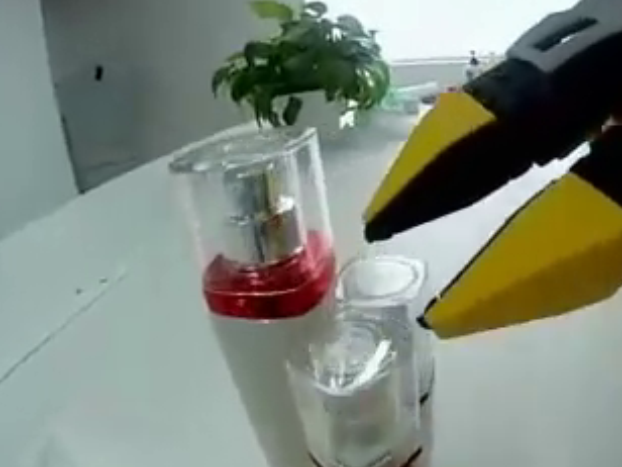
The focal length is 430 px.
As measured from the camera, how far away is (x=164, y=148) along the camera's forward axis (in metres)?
2.91

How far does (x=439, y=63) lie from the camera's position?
2.07 meters

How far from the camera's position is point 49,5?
2.87 meters

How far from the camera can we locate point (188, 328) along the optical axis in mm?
340

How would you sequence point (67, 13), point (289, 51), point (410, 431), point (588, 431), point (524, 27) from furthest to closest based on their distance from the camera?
point (67, 13) → point (524, 27) → point (289, 51) → point (588, 431) → point (410, 431)

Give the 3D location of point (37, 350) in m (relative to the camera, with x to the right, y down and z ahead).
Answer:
(-0.273, 0.104, 0.345)

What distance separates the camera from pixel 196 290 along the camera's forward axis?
400 millimetres

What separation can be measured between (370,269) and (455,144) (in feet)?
0.15

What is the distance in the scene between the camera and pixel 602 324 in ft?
0.82

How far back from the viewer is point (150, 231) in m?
0.59

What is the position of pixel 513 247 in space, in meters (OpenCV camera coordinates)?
(0.040, 0.002, 0.078)

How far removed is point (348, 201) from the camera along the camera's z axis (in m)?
0.56

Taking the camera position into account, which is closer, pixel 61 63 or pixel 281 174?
pixel 281 174

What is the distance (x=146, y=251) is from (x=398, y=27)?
82.60 inches

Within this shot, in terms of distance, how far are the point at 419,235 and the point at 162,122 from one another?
279.5 centimetres

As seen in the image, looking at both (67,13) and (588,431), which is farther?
(67,13)

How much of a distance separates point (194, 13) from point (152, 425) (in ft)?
9.14

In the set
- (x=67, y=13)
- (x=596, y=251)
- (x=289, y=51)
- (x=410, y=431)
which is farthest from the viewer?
(x=67, y=13)

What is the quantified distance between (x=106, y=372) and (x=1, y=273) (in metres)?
0.46

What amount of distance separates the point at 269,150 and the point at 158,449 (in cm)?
19.9

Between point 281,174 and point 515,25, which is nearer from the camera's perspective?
point 281,174

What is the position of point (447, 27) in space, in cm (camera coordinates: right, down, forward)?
(69.7, -113.3, 202.9)

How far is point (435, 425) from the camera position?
20.7cm
